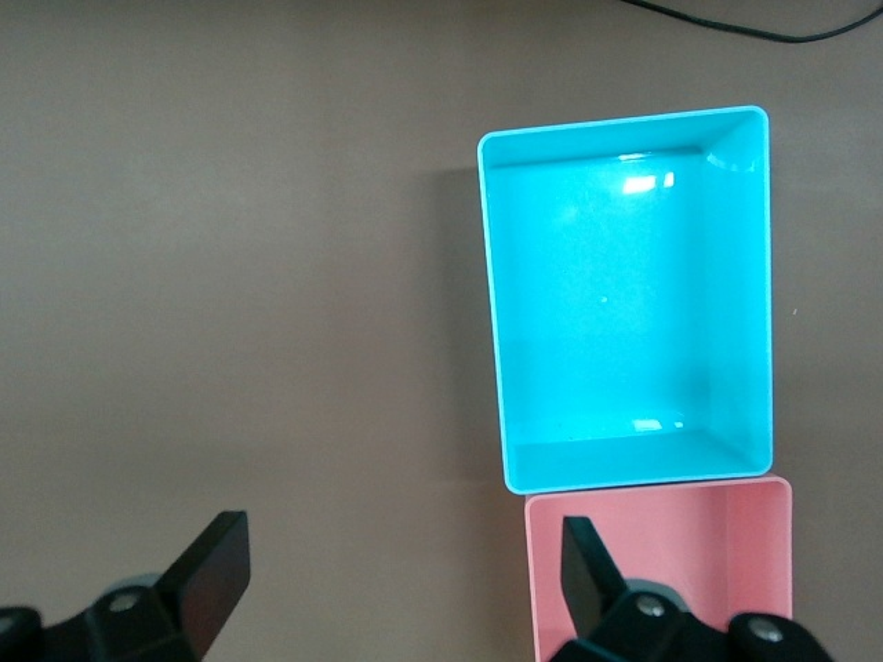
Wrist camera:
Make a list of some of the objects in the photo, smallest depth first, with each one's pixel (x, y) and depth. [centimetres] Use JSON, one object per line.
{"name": "blue plastic bin", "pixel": [628, 261], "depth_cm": 54.6}
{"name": "pink plastic bin", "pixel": [725, 546], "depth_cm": 58.2}

